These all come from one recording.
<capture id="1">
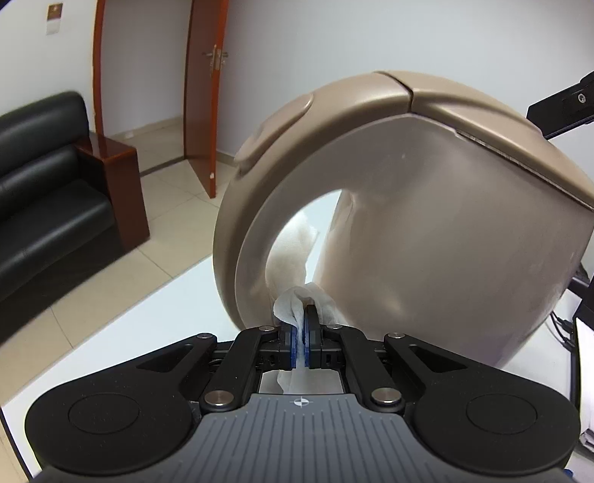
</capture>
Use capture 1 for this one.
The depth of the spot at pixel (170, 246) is 1.58 meters.
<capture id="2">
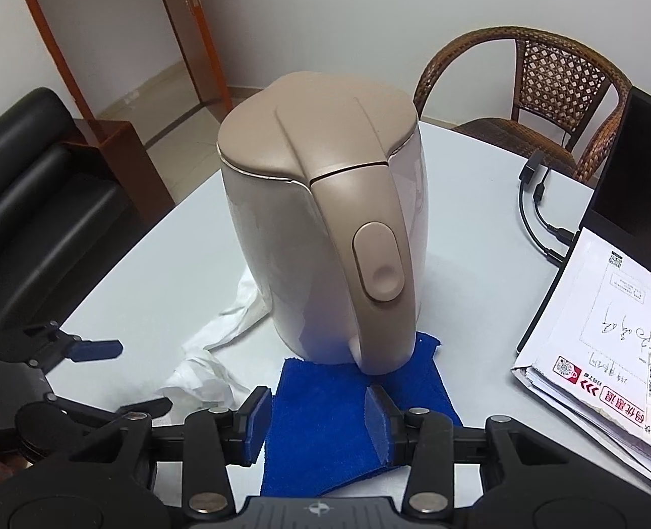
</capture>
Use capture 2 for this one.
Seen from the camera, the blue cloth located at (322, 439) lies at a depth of 0.32 meters.
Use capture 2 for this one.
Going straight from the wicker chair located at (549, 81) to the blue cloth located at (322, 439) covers 1.43 meters.
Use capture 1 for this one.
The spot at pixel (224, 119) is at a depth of 2.35 meters.
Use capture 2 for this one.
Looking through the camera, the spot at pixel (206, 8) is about 2.20 meters away.
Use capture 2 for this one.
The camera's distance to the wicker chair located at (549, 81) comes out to 1.10 meters.
